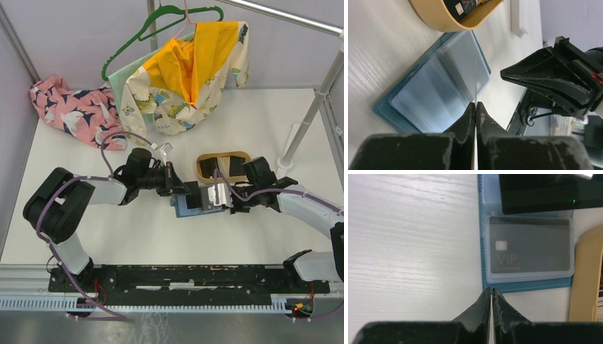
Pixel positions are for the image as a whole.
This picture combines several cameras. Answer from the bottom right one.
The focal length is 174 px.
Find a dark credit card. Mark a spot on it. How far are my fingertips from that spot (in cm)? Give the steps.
Where the fingertips would meet: at (491, 290), depth ≈ 15.0 cm
Dark credit card: at (540, 250), depth ≈ 17.2 cm
Forward = object depth - fingertip depth = 17.2 - 15.0 = 2.2 cm
Right of the fingertips ≈ 4.9 cm
Down from the fingertips ≈ -3.7 cm
Distance = √(forward² + right² + down²) = √(2.2² + 4.9² + (-3.7)²) = 6.5 cm
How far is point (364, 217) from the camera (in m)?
0.148
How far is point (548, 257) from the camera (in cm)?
17.5
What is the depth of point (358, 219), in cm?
14.7
